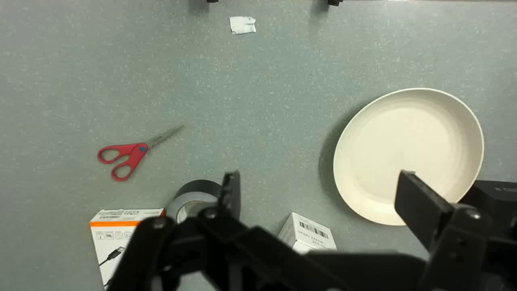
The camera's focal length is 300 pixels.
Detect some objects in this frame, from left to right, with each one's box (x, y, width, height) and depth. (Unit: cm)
- small white box: [90, 208, 75, 80]; 55.3 cm
- red scissors: [97, 125, 87, 56]; 54.1 cm
- duct tape roll: [166, 180, 55, 44]; 51.0 cm
- white paper scrap: [229, 17, 27, 17]; 47.6 cm
- small white box: [278, 212, 58, 42]; 52.3 cm
- cream round plate: [333, 88, 151, 137]; 52.3 cm

